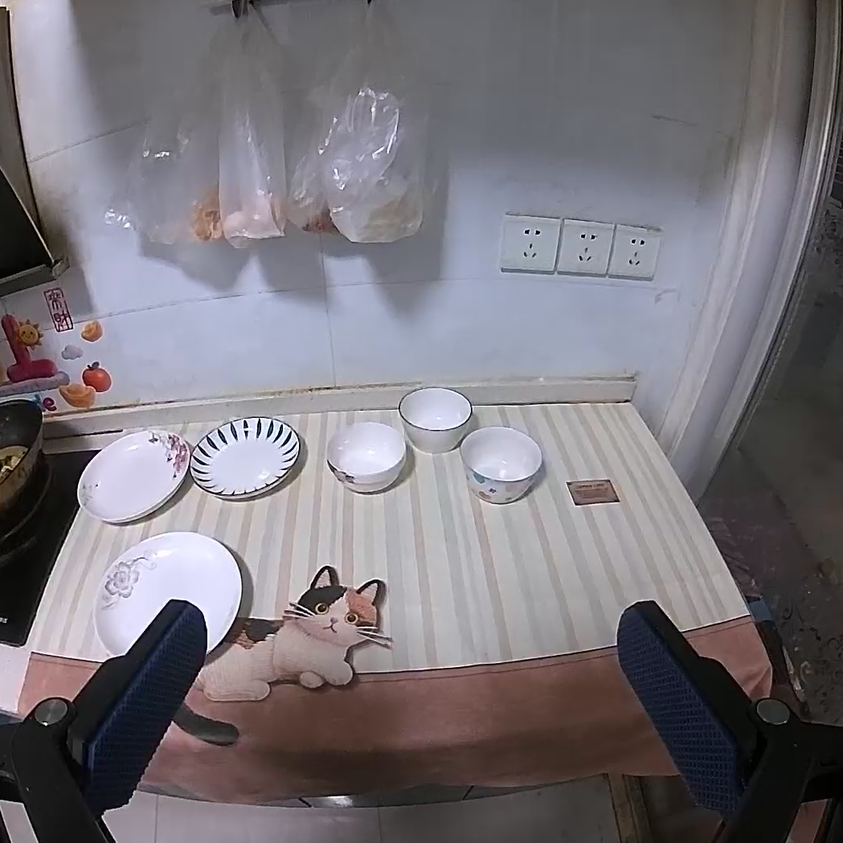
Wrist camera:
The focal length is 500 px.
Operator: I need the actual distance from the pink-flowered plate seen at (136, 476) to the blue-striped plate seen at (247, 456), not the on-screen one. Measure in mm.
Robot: 199 millimetres.
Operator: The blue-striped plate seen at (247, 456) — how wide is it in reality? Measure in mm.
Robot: 183 millimetres.
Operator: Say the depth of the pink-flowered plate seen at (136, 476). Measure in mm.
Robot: 737 millimetres.
